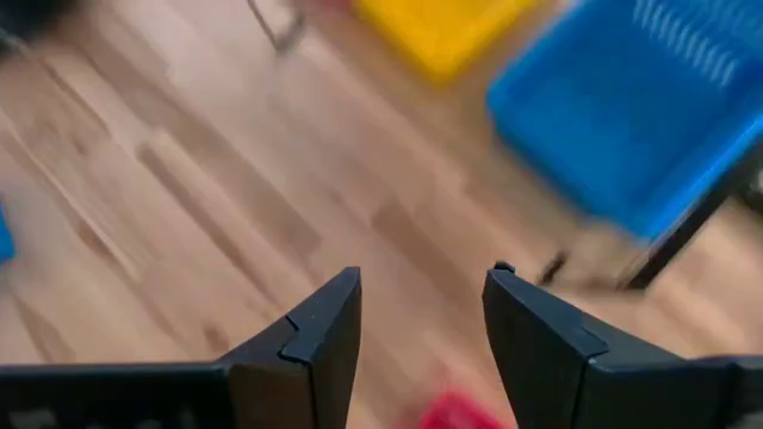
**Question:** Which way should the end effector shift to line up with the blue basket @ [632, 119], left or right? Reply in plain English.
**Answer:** Right for the blue basket @ [632, 119].

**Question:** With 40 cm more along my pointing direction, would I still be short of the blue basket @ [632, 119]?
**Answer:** No

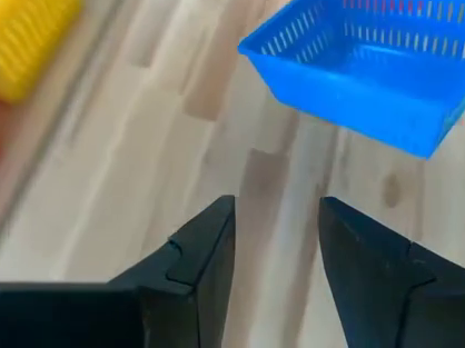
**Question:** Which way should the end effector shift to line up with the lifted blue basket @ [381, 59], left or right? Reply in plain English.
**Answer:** Right for the lifted blue basket.

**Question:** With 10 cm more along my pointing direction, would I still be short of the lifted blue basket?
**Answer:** Yes

